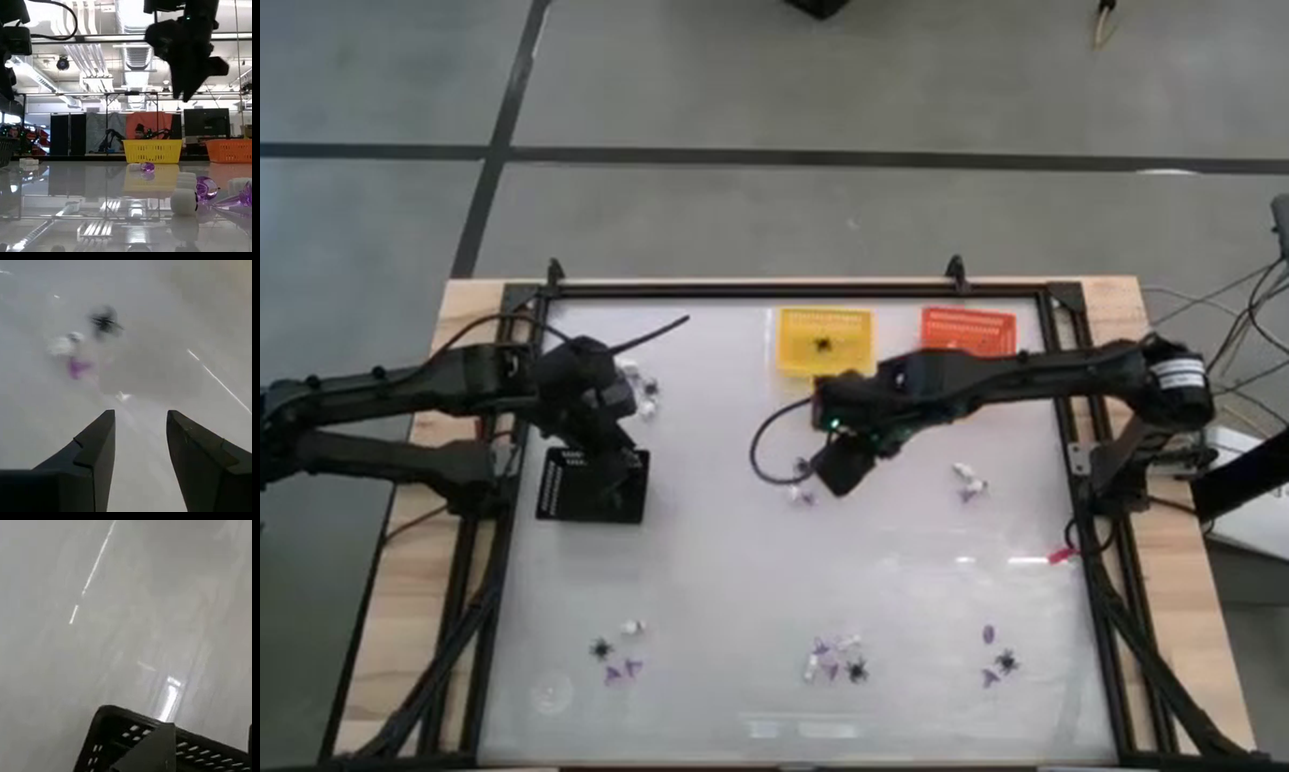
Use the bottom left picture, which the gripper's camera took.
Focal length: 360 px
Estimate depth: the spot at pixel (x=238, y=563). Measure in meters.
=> 0.260 meters
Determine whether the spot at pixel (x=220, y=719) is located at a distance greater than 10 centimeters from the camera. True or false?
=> true
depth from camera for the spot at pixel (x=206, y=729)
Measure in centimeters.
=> 23.2 centimeters
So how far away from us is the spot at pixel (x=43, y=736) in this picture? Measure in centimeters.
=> 22.1 centimeters
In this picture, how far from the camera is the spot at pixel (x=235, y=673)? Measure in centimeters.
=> 24.2 centimeters
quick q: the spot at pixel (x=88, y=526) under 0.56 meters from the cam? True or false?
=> true
